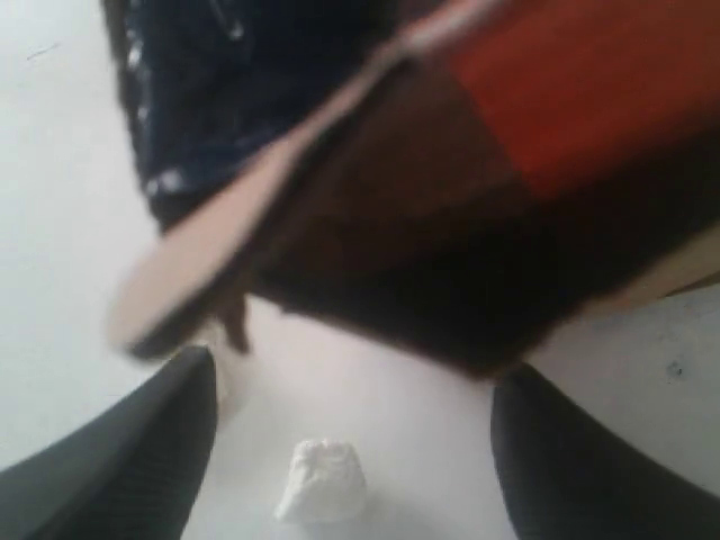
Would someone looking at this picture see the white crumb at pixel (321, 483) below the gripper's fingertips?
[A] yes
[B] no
[A] yes
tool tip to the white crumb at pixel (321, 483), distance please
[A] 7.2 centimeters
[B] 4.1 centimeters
[B] 4.1 centimeters
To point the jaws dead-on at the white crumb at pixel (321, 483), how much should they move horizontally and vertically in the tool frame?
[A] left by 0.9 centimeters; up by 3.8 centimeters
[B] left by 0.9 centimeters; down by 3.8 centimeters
[B] left by 0.9 centimeters; down by 3.8 centimeters
